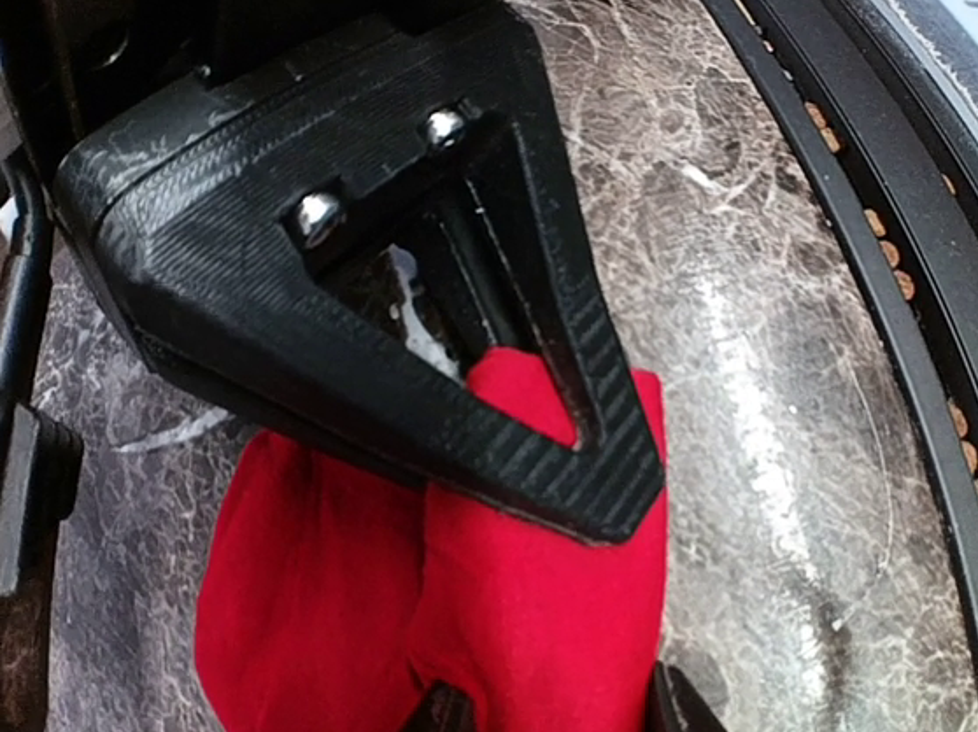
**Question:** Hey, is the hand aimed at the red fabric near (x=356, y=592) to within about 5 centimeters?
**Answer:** Yes

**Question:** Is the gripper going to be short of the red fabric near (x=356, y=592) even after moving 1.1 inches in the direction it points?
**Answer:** No

